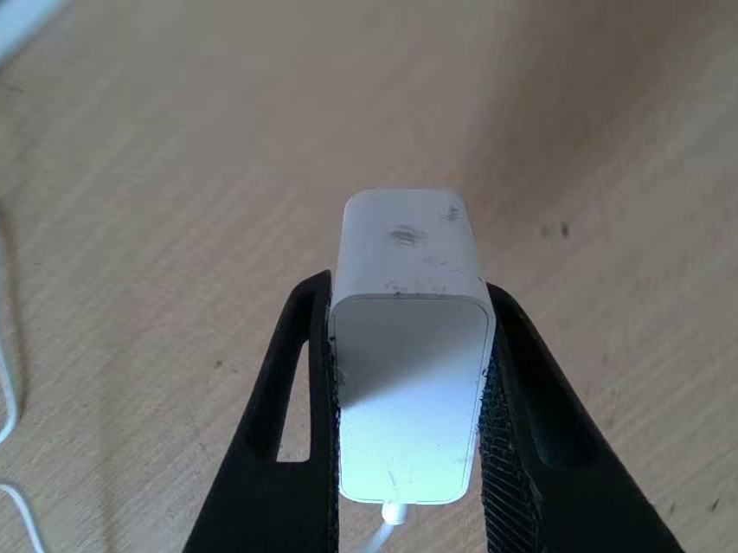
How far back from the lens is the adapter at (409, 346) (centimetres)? About 10.2 cm
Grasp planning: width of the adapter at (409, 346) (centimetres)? About 2.9 cm
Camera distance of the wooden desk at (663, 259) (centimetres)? About 18.6 cm
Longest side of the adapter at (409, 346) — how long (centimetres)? About 7.1 cm
